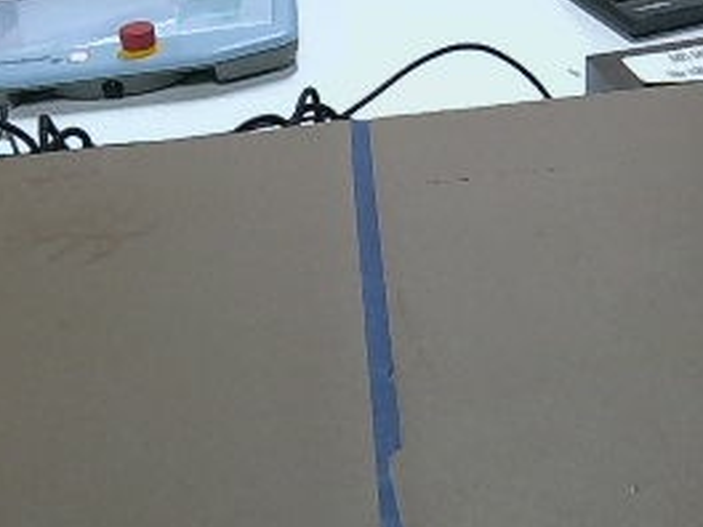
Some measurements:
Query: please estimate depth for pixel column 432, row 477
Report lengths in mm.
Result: 424 mm
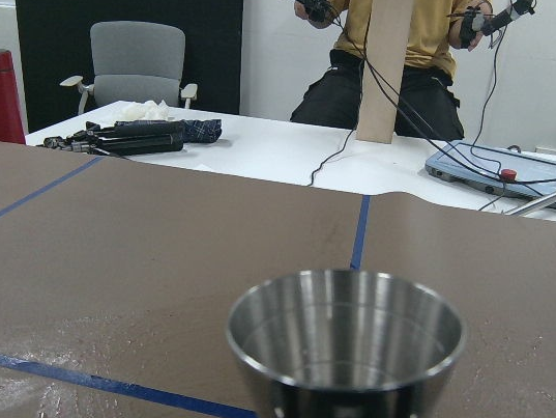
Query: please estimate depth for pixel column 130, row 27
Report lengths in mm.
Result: 2286 mm
